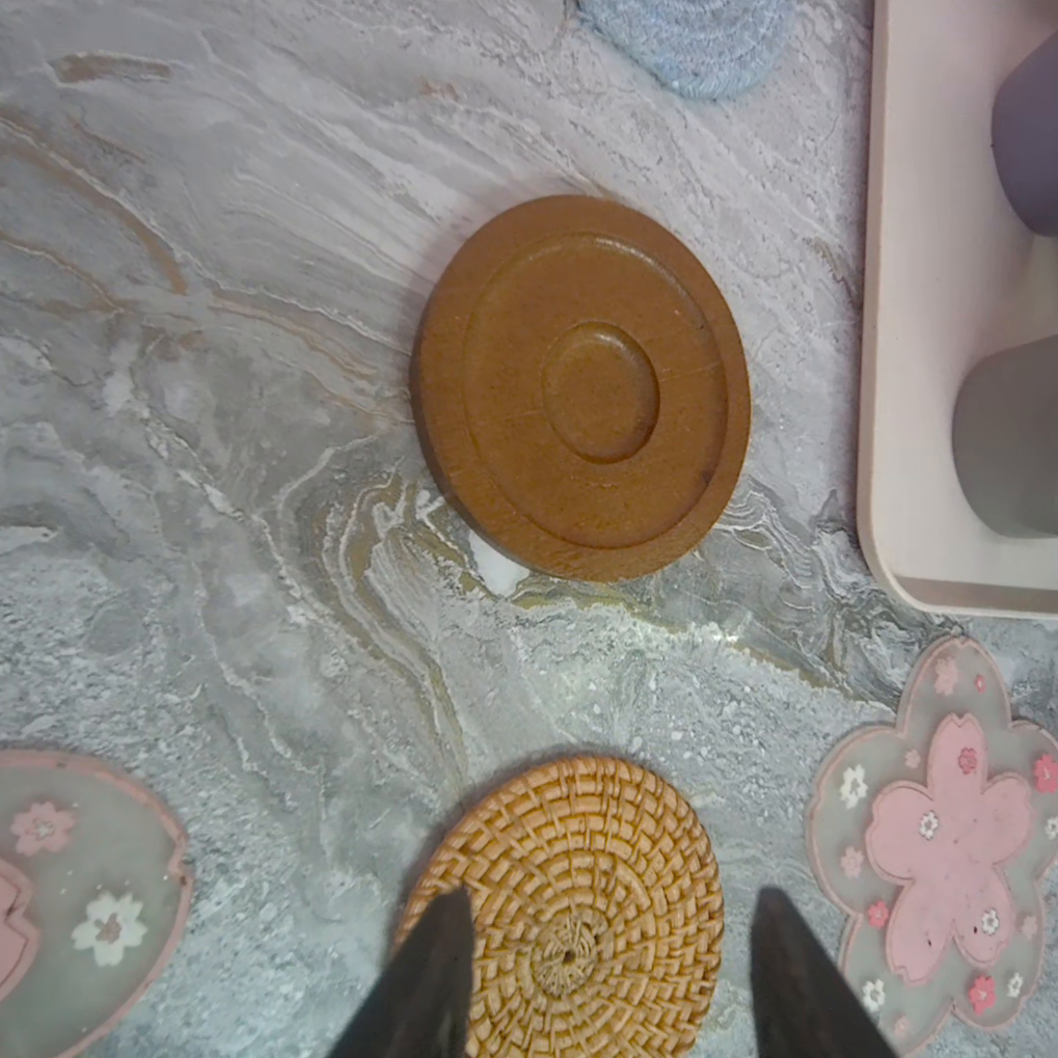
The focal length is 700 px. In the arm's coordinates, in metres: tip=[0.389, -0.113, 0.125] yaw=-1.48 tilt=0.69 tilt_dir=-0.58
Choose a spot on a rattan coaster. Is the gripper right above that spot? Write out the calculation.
Rattan coaster: pixel (581, 861)
Going straight down, the gripper lands at: (419, 745)
Error right in the image ≈ 0.047 m
Error up in the image ≈ -0.035 m
Image right, in the arm's axes = (cos(yaw), sin(yaw)) = (cos(-1.48), sin(-1.48)) = (0.091, -0.996)
Image up, in the arm's axes = (-sin(yaw), cos(yaw)) = (0.996, 0.091)
Move = error right · image right + error up · image up = 0.047 · (0.091, -0.996) + (-0.035) · (0.996, 0.091) = (-0.031, -0.050) m
Goal = tip + move = (0.389, -0.113) + (-0.031, -0.050) = (0.358, -0.163) m
Length of the move = √((-0.031)² + (-0.050)²) = 0.059 m
Lined up (within 0.02 m)? 0.059 ≥ 0.02, so no
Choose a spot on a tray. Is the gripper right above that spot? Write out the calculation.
Tray: pixel (969, 286)
Going straight down, the gripper lands at: (419, 745)
Error right in the image ≈ 0.232 m
Error up in the image ≈ 0.161 m
Image right, in the arm's axes = (cos(yaw), sin(yaw)) = (cos(-1.48), sin(-1.48)) = (0.091, -0.996)
Image up, in the arm's axes = (-sin(yaw), cos(yaw)) = (0.996, 0.091)
Move = error right · image right + error up · image up = 0.232 · (0.091, -0.996) + 0.161 · (0.996, 0.091) = (0.181, -0.216) m
Goal = tip + move = (0.389, -0.113) + (0.181, -0.216) = (0.570, -0.329) m
Length of the move = √(0.181² + (-0.216)²) = 0.282 m
Lined up (within 0.02 m)? 0.282 ≥ 0.02, so no
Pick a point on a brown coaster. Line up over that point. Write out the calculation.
Brown coaster: pixel (581, 389)
Going straight down, the gripper lands at: (419, 745)
Error right in the image ≈ 0.045 m
Error up in the image ≈ 0.096 m
Image right, in the arm's axes = (cos(yaw), sin(yaw)) = (cos(-1.48), sin(-1.48)) = (0.091, -0.996)
Image up, in the arm's axes = (-sin(yaw), cos(yaw)) = (0.996, 0.091)
Move = error right · image right + error up · image up = 0.045 · (0.091, -0.996) + 0.096 · (0.996, 0.091) = (0.100, -0.036) m
Goal = tip + move = (0.389, -0.113) + (0.100, -0.036) = (0.489, -0.149) m
Length of the move = √(0.100² + (-0.036)²) = 0.106 m
Lined up before moving (within 0.02 m)? 0.106 ≥ 0.02, so no
